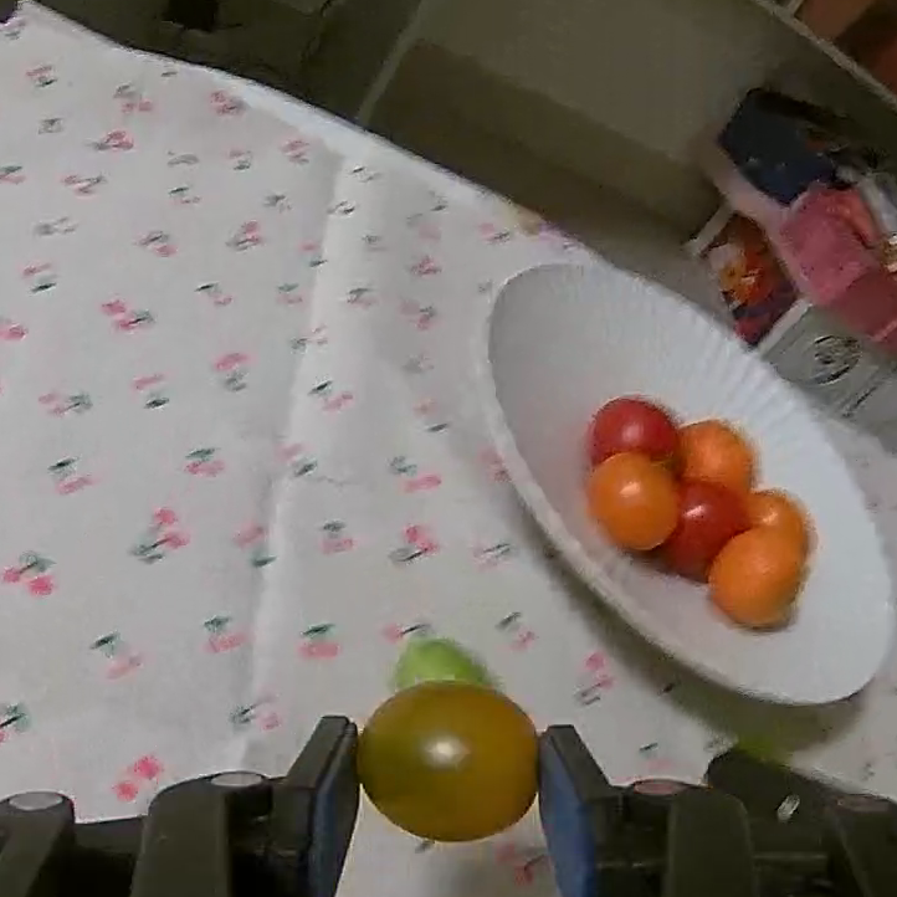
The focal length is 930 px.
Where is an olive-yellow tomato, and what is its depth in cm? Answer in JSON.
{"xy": [447, 759], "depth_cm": 14.2}
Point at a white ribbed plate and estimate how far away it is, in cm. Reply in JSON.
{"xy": [563, 353], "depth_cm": 37.0}
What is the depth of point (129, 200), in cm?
33.5
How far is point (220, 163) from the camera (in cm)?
37.7
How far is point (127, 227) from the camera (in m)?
0.326
